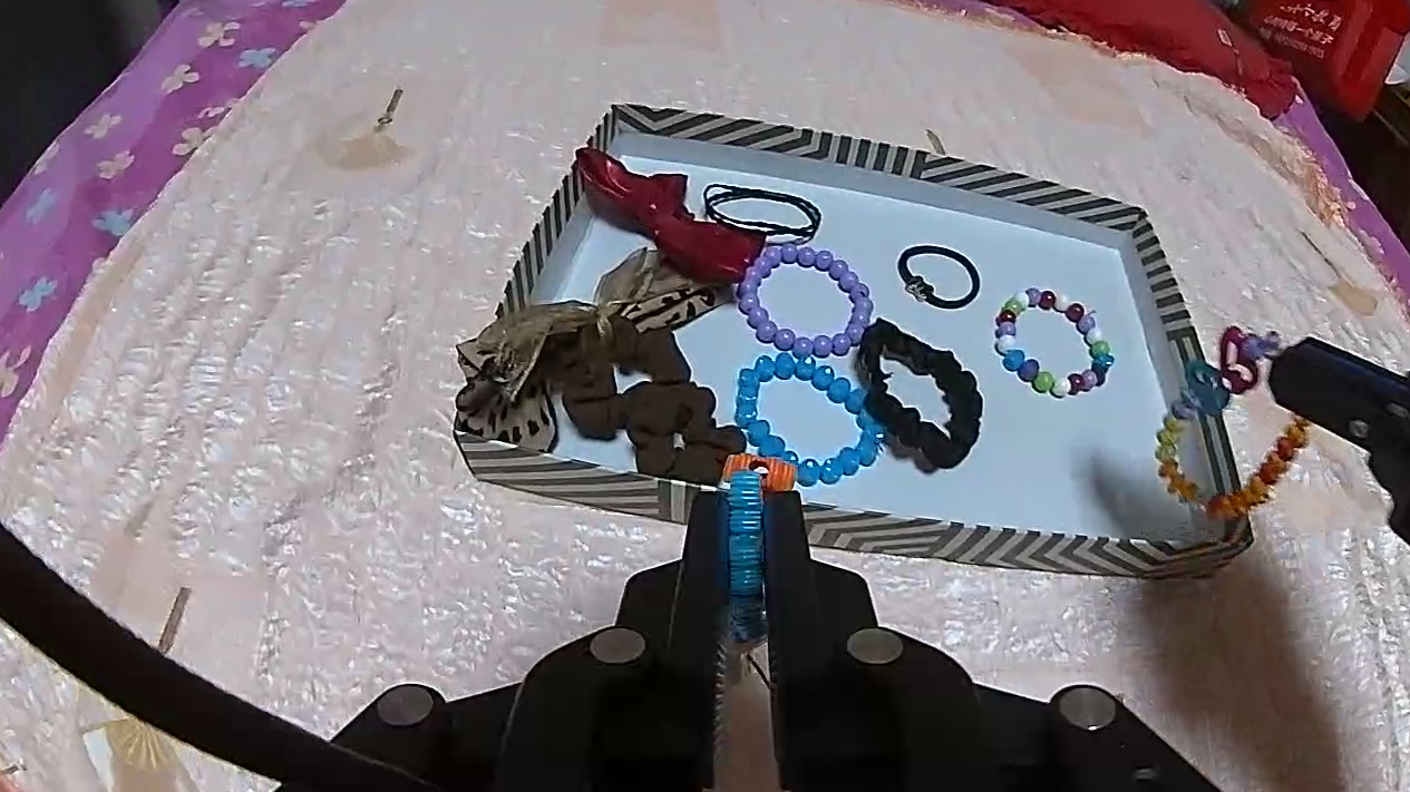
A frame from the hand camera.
Which side edge, right or left, would the tray at 1056,486 leave the frame through if it took the shortest horizontal path out?
(1) right
(2) left
=> (1)
Zoomed in at the bottom of this image and scrolling up, which of the red bow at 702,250 or the black scrunchie comes into view first?
(1) the black scrunchie
(2) the red bow
=> (1)
If this photo were cut into a left photo and a right photo, which one, left or right, would the tray at 1056,486 mostly be missing from?
(1) left
(2) right
=> (1)
